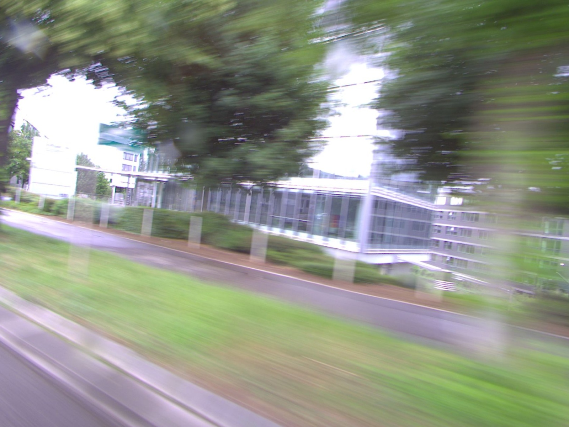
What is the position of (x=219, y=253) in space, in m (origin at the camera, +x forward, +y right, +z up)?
(10.74, -1.99, -1.18)

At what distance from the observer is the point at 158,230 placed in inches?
499

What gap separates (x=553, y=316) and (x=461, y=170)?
362 centimetres

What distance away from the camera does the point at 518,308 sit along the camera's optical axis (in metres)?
2.56

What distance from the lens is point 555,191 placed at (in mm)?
2418

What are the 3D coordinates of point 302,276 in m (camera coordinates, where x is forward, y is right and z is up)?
(8.90, 0.45, -1.54)

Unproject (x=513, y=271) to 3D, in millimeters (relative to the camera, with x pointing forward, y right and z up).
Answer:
(2517, 1678, -409)

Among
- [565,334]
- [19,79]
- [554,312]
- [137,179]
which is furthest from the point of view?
[137,179]

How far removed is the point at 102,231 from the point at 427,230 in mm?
26653

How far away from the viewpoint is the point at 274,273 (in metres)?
8.99

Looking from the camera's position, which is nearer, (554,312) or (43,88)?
(554,312)

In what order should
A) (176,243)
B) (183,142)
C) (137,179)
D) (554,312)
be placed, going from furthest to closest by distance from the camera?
(137,179) → (176,243) → (183,142) → (554,312)

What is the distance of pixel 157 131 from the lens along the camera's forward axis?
1307 centimetres

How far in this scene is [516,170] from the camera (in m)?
2.63

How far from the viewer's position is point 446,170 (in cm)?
780

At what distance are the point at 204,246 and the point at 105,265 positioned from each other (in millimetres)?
5499

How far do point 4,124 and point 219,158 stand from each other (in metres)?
5.70

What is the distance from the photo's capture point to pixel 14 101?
319 inches

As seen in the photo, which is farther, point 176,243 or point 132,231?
point 132,231

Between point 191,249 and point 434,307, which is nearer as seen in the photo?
point 434,307

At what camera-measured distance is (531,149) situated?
2553 millimetres

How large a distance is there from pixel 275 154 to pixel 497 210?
29.1 ft

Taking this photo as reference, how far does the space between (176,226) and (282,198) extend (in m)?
17.7
